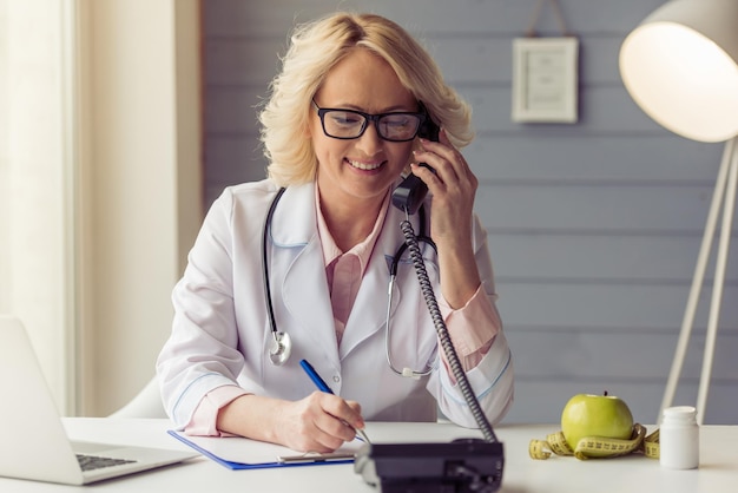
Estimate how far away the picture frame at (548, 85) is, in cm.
331.6
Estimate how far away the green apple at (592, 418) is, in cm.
194.7
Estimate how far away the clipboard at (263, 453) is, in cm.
194.1
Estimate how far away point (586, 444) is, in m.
1.941
